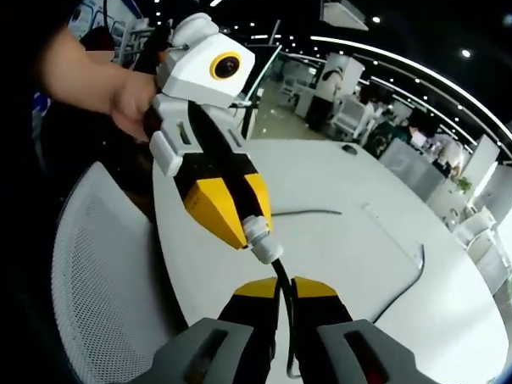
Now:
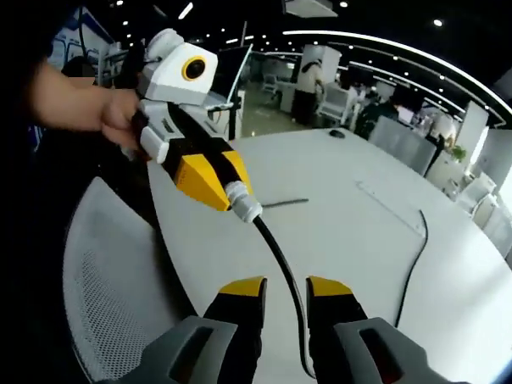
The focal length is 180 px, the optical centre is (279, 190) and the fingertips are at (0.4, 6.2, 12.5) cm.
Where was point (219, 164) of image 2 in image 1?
[239, 193]
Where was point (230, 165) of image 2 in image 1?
[252, 195]
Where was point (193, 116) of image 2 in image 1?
[216, 122]
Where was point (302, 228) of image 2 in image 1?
[304, 242]
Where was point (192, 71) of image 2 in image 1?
[223, 69]
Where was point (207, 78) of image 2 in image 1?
[239, 79]
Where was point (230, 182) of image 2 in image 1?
[249, 216]
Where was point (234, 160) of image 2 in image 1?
[257, 188]
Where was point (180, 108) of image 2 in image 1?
[203, 109]
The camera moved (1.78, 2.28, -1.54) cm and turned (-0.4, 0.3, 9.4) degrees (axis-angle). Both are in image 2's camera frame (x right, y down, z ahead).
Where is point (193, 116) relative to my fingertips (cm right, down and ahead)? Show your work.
Match in image 1: (216, 122)
Lens distortion: too large to triangulate
Depth by eye ≈ 16.0 cm
Right of the camera ≈ -8.9 cm
Down from the camera ≈ -7.7 cm
Offset = (right, down, depth) − fingertips = (-8.9, -7.7, 16.0) − (0.4, 6.2, 12.5) = (-9.3, -13.9, 3.5) cm
Is that point where the fingertips would close? no
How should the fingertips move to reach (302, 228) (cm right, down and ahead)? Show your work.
Match in image 1: (304, 242)
Lens distortion: too large to triangulate
Depth by eye ≈ 38.7 cm
Right of the camera ≈ 5.1 cm
Down from the camera ≈ 8.3 cm
Offset = (right, down, depth) − fingertips = (5.1, 8.3, 38.7) − (0.4, 6.2, 12.5) = (4.7, 2.1, 26.2) cm
Is that point where the fingertips would close? no
